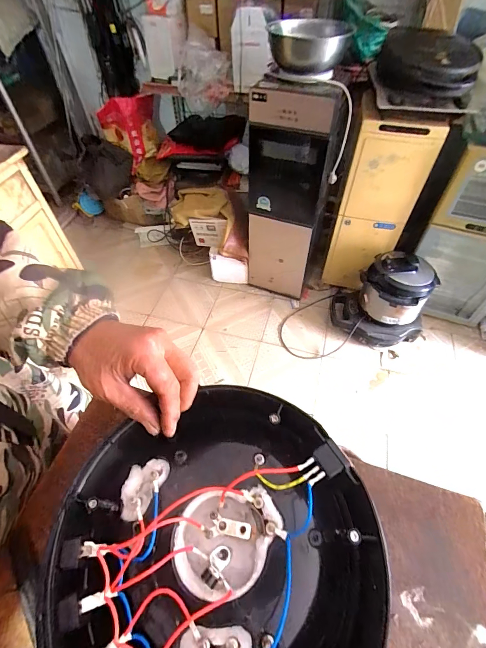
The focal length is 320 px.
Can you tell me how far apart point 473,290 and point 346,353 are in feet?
2.18

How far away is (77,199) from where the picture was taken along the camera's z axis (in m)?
1.99

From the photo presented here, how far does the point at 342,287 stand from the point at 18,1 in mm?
2014

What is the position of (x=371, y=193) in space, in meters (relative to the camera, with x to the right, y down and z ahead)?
(0.535, -0.543, 1.330)

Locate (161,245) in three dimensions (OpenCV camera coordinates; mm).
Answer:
(-476, -455, 1861)

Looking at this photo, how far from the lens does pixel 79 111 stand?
1889 millimetres

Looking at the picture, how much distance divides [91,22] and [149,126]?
428 millimetres

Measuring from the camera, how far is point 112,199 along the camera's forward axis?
1.85 metres

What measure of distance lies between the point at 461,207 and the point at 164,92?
1298 millimetres

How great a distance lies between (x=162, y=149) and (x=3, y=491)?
1666 millimetres

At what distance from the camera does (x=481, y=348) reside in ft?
5.06

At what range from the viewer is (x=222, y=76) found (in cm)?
123.7

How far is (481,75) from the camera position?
1.17m

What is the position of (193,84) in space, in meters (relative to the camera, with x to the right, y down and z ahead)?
(-0.191, -0.924, 1.229)

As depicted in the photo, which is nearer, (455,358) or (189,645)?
(189,645)

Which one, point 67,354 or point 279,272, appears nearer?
point 67,354

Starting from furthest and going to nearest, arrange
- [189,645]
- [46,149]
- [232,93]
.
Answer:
[46,149], [232,93], [189,645]

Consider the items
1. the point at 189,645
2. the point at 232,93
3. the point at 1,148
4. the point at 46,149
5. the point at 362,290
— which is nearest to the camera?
the point at 189,645

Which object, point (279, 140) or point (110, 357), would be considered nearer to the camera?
point (110, 357)

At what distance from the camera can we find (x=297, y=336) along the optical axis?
1.54 meters

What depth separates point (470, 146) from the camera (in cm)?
105.9

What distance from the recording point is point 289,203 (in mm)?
1281

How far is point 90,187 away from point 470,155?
191.2 cm
